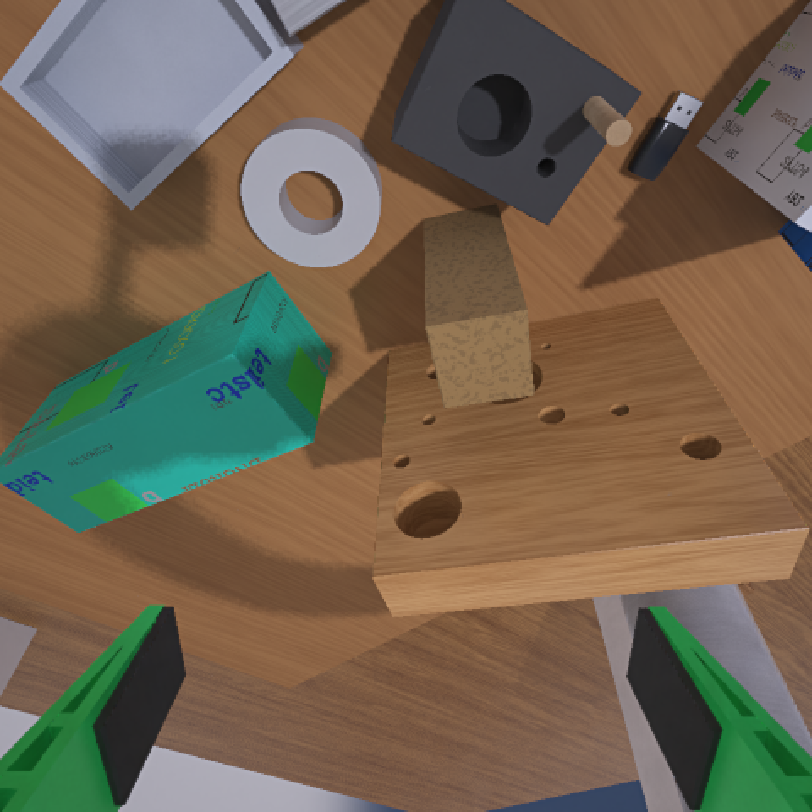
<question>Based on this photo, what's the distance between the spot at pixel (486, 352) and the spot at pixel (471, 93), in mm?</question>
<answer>110</answer>
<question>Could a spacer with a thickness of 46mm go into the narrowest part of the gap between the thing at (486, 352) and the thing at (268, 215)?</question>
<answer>No.</answer>
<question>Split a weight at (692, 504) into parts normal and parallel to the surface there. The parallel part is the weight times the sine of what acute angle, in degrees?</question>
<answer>90</answer>
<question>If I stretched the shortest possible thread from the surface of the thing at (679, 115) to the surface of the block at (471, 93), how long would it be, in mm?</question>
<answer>32</answer>
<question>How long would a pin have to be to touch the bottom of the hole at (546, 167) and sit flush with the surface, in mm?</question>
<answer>14</answer>
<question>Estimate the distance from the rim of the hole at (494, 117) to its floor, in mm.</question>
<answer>23</answer>
